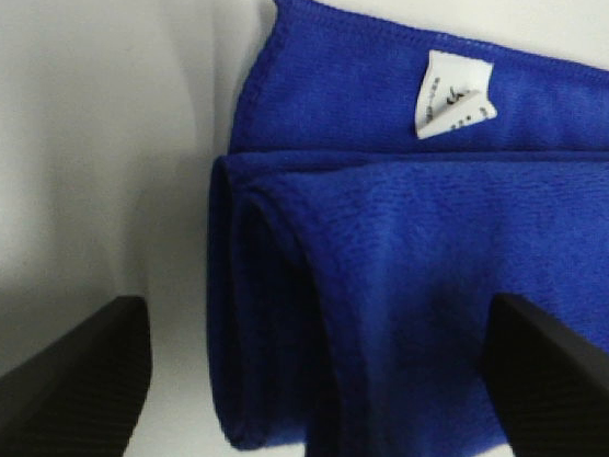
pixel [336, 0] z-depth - 15.1 cm
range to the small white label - 16.3 cm
